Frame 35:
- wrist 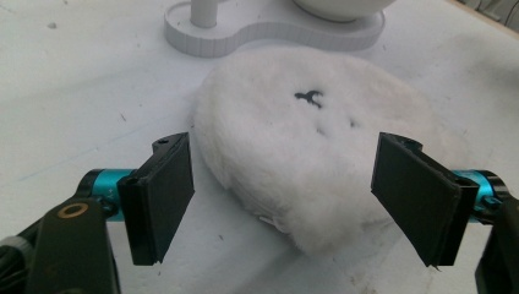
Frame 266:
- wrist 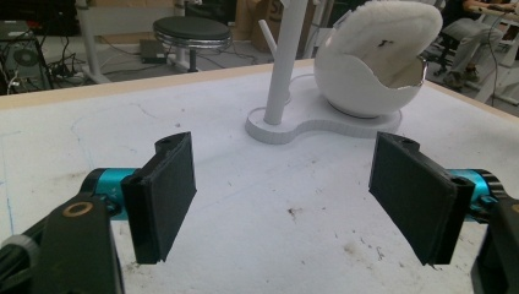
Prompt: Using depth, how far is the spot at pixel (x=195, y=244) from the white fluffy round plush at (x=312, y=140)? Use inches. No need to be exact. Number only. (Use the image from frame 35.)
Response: 3

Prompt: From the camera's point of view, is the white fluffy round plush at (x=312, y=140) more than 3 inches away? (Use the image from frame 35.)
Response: yes

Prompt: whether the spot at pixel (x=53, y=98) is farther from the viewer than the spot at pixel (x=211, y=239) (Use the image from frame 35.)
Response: yes

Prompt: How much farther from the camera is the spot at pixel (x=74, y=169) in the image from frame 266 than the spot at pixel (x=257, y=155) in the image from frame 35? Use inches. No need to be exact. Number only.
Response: 4

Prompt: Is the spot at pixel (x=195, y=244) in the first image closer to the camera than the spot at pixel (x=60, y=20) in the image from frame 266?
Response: yes

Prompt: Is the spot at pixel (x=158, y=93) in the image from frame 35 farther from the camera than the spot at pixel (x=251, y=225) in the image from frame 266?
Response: no

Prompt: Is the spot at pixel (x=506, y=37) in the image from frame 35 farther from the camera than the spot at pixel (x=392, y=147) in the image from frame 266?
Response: yes

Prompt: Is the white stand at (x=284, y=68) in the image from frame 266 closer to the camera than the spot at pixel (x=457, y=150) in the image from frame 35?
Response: no

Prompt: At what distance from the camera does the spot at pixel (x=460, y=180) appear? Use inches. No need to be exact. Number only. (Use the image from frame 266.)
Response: 3

